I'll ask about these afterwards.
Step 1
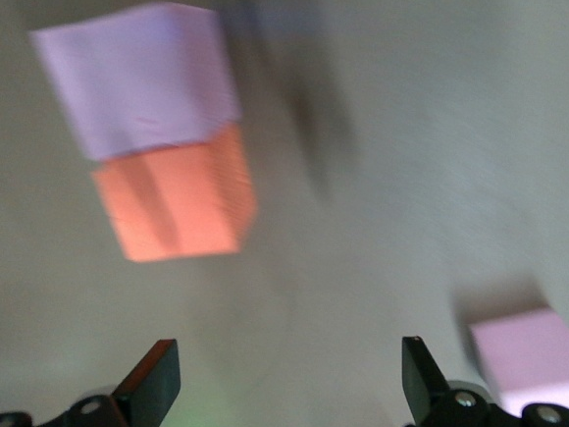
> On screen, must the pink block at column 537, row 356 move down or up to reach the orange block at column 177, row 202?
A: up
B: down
A
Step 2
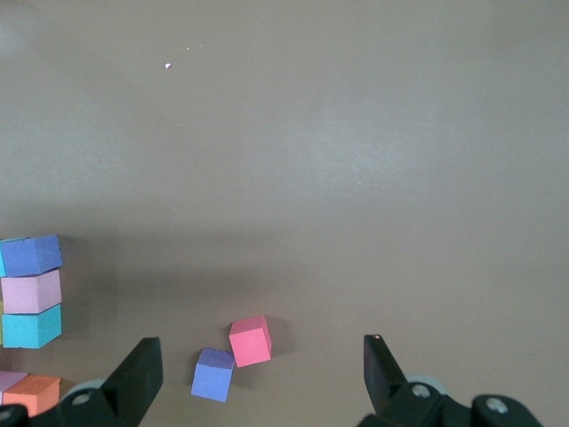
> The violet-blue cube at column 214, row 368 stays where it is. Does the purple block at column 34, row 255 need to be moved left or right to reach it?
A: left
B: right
B
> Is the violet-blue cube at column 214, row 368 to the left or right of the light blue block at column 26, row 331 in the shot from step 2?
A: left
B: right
B
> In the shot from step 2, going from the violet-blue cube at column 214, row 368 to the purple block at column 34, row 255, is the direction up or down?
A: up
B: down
A
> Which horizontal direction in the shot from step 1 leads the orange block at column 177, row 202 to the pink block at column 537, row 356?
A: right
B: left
A
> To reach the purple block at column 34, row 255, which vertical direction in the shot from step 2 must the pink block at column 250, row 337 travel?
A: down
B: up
B
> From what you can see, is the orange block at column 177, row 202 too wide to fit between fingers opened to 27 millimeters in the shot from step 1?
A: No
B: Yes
B
